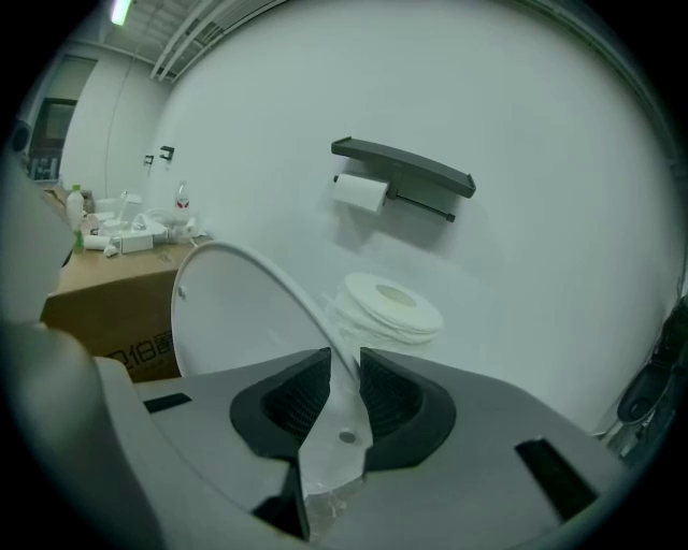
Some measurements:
**Question:** Is the camera more than 500 millimetres away from pixel (446, 255)? (Y/N)
**Answer:** N

**Question:** Which is further into the scene, pixel (324, 299) or pixel (376, 141)?
**Answer:** Pixel (324, 299)

**Question:** What's nearer the camera in this picture, the paper holder or pixel (377, 301)? It may not be in the frame, in which case answer "none".
**Answer:** Pixel (377, 301)

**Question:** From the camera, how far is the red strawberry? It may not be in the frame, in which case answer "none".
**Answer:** none

